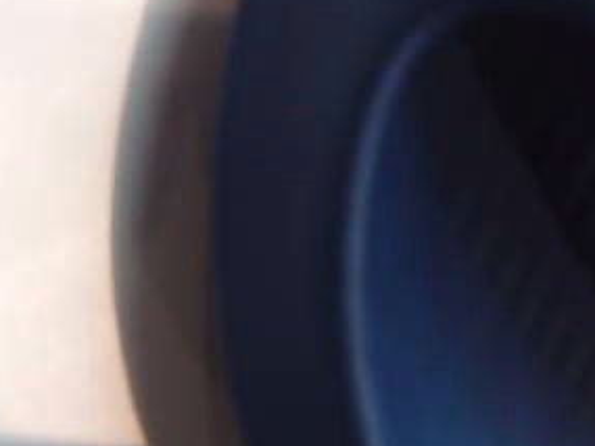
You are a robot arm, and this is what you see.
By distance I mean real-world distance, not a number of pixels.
### For the log: distance between the spot at (165, 388) and the spot at (153, 311)? Tell me briefly.
About 0.4 inches apart.

### For the log: distance between the spot at (464, 397) and the spot at (226, 303)? Tell me briefly.
About 1.2 inches apart.

### For the log: distance between the spot at (433, 230) and the spot at (19, 13)? Tell me briefly.
About 1.8 inches apart.

### Estimate depth: the spot at (314, 136). Tell me briefly.
The depth is 3.4 inches.

### The spot at (165, 388): less than 9.5 inches from camera?
Yes.

### How far away does the spot at (464, 397) sit from the point where this was shot? Tell me briefly.
The camera is 4.1 inches from the spot at (464, 397).

### For this image, determine the depth of the spot at (19, 13). Tell me briefly.
Close to 3.7 inches.

